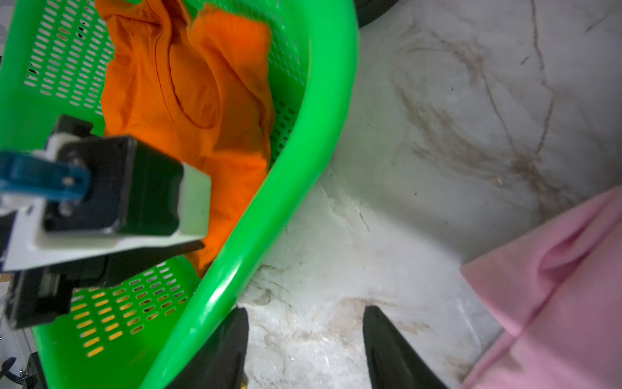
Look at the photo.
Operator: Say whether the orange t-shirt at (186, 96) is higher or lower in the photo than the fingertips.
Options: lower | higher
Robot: higher
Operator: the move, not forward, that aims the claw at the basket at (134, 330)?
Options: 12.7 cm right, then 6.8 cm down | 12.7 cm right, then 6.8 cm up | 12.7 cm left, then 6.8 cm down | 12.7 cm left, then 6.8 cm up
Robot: 12.7 cm left, then 6.8 cm down
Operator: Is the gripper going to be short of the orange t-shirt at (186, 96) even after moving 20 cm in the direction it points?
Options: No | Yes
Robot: No
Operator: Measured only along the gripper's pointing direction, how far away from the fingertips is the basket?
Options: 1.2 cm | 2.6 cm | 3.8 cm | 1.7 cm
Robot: 3.8 cm
